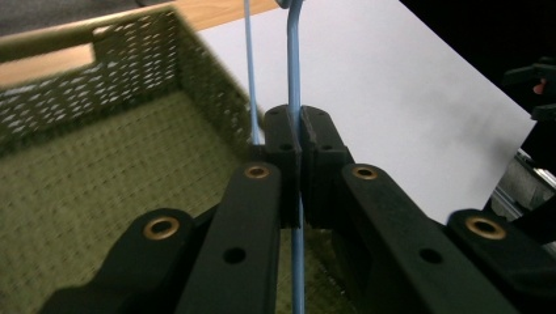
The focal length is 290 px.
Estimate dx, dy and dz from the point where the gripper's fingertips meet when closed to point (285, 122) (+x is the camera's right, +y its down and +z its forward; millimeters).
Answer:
(-2, -9, 0)

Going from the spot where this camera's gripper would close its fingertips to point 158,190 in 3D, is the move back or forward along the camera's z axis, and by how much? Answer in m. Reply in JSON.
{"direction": "forward", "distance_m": 0.204}

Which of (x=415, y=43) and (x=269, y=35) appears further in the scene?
(x=415, y=43)

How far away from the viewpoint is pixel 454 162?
1.567ft

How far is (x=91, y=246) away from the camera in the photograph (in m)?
0.27

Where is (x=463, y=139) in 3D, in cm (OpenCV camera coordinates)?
(33.8, -3.3, 51.5)

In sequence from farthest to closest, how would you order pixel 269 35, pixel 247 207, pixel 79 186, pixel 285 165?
pixel 269 35 > pixel 79 186 > pixel 285 165 > pixel 247 207

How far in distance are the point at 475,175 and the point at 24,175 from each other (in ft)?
2.03

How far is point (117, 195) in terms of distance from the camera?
0.975 ft

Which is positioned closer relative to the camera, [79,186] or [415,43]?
[79,186]

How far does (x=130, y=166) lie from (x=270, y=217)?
0.30 m

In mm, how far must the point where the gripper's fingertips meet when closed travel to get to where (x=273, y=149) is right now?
19

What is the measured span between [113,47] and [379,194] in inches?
12.32

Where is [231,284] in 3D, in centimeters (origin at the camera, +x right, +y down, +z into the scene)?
(-0.8, 2.1, 4.7)

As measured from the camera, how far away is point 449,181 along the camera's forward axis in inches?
17.85

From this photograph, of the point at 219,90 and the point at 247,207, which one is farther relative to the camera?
the point at 219,90

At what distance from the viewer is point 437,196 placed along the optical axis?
0.43 m

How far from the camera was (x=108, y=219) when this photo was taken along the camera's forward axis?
285 millimetres

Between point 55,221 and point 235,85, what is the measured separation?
21.8cm

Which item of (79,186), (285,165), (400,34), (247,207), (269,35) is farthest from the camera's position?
(400,34)

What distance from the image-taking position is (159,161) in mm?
327

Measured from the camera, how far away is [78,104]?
308 mm

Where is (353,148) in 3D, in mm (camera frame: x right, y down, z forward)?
(112, -13, 425)

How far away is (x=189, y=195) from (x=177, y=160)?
4.6 cm

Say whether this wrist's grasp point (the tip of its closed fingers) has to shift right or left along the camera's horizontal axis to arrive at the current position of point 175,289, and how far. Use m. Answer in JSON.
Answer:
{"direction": "left", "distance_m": 0.025}

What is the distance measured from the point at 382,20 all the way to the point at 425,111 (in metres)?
0.25

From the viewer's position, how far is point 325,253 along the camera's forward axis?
310 mm
